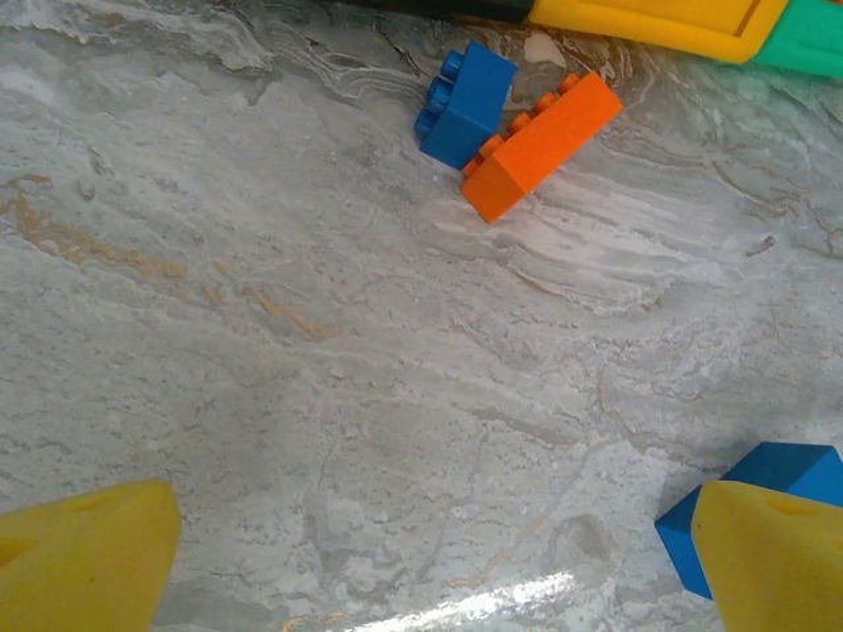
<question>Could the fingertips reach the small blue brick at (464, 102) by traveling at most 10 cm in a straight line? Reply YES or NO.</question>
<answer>NO.</answer>
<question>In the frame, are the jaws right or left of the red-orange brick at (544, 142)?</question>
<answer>Left.</answer>
